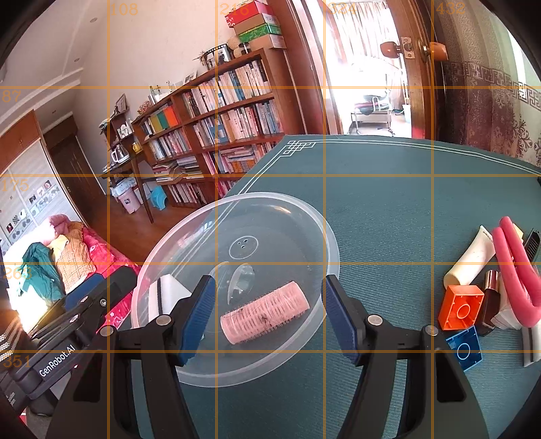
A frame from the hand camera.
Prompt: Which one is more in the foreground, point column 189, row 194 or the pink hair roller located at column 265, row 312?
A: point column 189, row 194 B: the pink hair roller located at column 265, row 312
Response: B: the pink hair roller located at column 265, row 312

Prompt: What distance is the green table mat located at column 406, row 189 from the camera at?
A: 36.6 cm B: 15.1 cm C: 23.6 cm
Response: C: 23.6 cm

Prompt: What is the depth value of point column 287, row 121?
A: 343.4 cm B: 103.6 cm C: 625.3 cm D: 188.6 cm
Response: B: 103.6 cm

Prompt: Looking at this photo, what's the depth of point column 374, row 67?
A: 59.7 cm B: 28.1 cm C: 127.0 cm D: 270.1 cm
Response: D: 270.1 cm

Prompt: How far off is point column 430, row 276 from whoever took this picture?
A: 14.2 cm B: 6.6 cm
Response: A: 14.2 cm

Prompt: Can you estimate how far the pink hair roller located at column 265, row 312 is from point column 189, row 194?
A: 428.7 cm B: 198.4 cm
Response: B: 198.4 cm

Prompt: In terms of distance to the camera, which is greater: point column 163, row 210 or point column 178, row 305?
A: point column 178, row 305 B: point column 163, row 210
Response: B: point column 163, row 210

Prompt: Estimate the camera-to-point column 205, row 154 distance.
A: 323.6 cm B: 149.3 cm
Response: B: 149.3 cm

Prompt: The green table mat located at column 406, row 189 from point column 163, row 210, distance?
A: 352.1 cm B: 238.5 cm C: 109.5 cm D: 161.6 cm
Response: B: 238.5 cm

